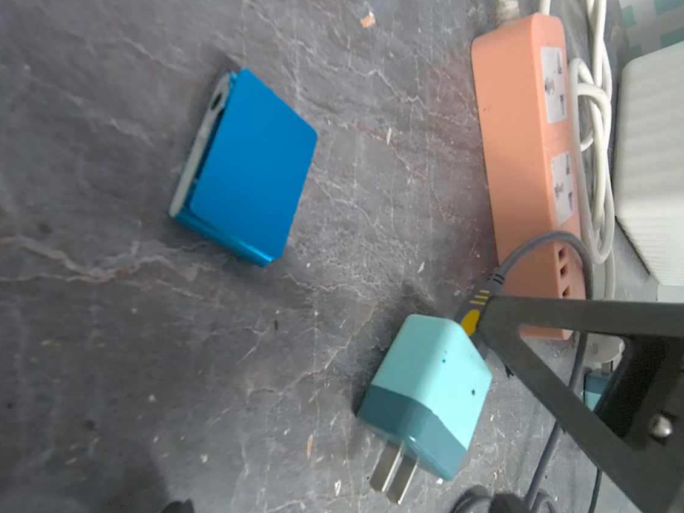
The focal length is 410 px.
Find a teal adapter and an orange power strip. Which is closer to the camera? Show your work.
Teal adapter: at (426, 393), depth ≈ 13.9 cm
Orange power strip: at (527, 98), depth ≈ 19.6 cm
Depths: 13.9 < 19.6
Answer: teal adapter
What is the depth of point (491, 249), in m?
0.23
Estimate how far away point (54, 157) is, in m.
0.08
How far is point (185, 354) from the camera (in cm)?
10.2
